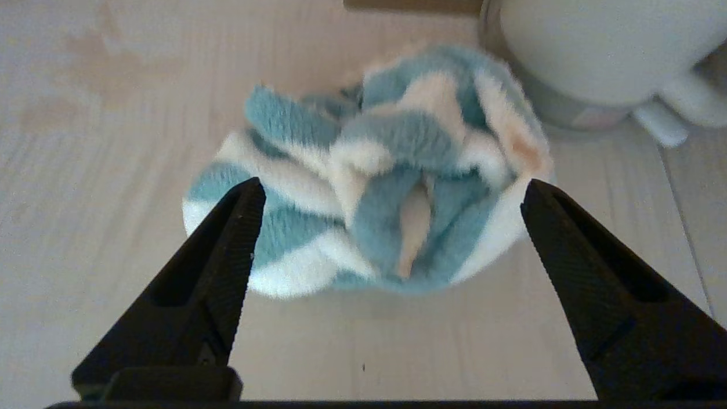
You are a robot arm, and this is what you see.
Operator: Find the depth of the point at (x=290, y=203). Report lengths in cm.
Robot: 22.8 cm
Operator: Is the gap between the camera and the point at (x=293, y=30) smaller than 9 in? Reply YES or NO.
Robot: NO
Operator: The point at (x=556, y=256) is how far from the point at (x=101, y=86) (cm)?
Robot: 38.9 cm
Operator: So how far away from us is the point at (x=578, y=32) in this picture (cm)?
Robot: 24.6 cm
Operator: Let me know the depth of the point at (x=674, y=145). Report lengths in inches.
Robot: 11.4 in
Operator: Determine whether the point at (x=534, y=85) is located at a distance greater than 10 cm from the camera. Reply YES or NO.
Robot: YES
